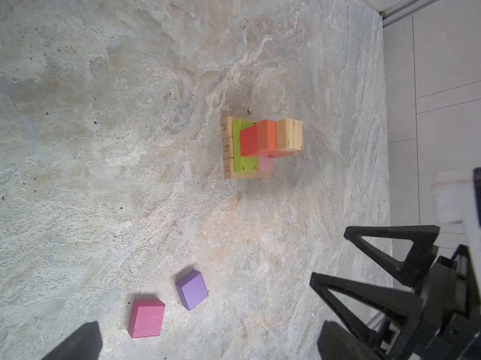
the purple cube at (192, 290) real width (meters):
0.032
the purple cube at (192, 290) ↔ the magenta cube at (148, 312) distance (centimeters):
5.3
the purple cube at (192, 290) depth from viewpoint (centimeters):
26.9
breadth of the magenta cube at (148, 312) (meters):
0.033
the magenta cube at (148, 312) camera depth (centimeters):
23.8
